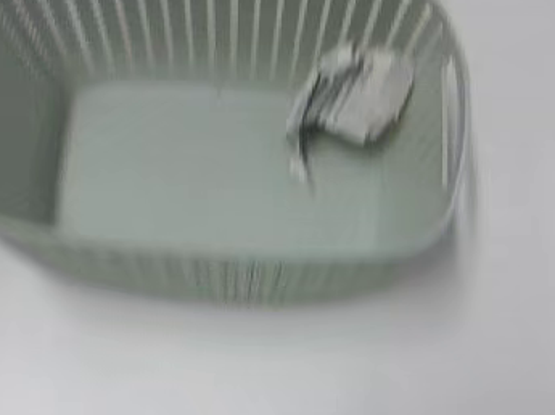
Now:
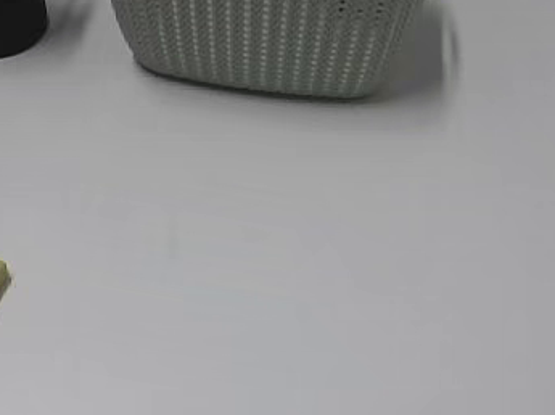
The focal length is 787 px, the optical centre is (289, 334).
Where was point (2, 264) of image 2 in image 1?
out of view
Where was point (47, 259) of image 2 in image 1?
out of view
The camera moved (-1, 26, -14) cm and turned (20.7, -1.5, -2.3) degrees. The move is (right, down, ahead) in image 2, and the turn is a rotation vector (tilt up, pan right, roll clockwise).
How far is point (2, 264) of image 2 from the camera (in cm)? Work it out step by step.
In image 1: out of view, so can't triangulate
Depth by eye ≈ 39.6 cm
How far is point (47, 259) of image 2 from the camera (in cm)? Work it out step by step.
In image 1: out of view, so can't triangulate
Depth by eye ≈ 41.3 cm
